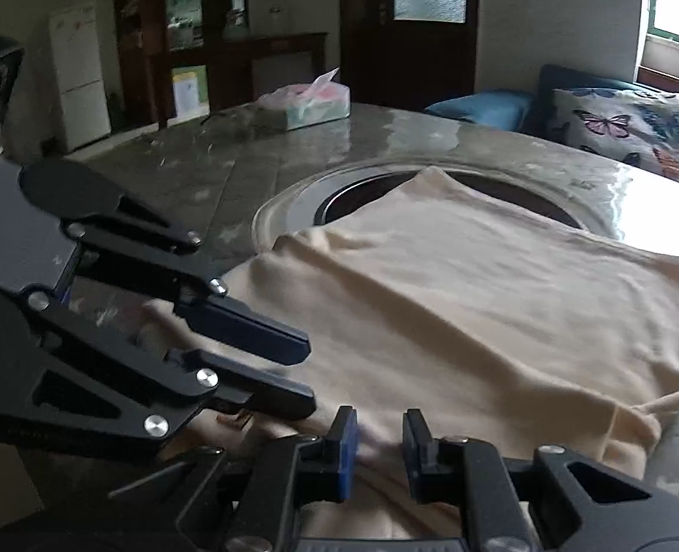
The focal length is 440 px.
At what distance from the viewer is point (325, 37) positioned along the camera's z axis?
96.43 inches

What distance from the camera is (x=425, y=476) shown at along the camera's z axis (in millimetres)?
89

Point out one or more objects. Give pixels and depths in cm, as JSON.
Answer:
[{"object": "tissue box", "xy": [313, 105], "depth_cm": 61.7}]

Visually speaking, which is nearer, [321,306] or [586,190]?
[321,306]

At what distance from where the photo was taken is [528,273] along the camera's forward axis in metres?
0.286

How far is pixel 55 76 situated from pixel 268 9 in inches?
93.25

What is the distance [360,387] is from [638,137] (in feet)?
5.183

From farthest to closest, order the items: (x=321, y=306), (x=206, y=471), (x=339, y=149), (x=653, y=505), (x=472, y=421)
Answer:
(x=339, y=149) > (x=321, y=306) > (x=472, y=421) > (x=206, y=471) > (x=653, y=505)

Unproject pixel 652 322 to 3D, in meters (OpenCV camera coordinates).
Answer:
(0.198, 0.026, 0.225)

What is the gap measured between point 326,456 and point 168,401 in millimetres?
63

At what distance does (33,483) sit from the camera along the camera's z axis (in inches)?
6.45

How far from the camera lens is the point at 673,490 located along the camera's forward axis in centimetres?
13.5

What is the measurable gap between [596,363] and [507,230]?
0.532 feet

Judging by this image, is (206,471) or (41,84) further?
(41,84)

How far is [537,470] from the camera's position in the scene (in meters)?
0.077

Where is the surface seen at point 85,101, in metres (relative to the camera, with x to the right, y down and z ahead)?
(-2.605, -1.818, 3.652)

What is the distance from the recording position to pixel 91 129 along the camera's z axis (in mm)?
3860

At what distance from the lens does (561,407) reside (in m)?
0.158
